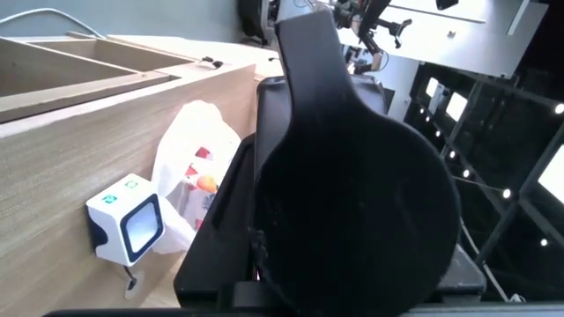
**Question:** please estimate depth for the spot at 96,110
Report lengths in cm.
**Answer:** ~35.8 centimeters.

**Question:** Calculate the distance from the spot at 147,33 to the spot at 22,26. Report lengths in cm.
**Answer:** ~57.5 centimeters.

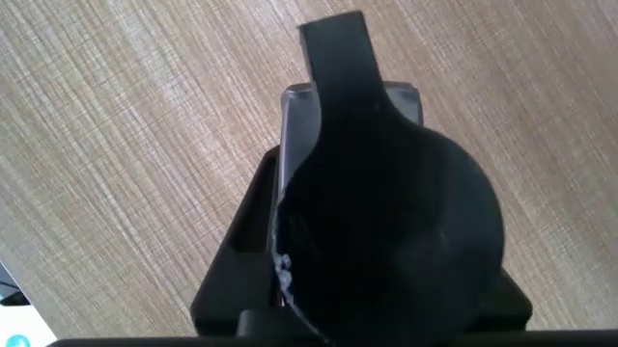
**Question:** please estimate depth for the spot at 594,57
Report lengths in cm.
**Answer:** ~16.8 centimeters.

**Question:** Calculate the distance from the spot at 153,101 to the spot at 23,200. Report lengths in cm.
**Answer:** ~7.3 centimeters.

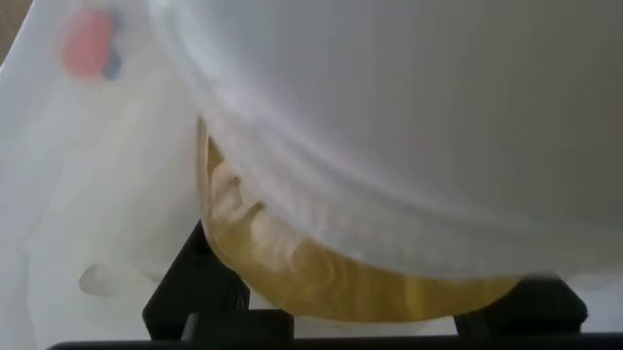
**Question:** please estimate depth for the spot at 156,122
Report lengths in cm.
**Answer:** ~9.2 centimeters.

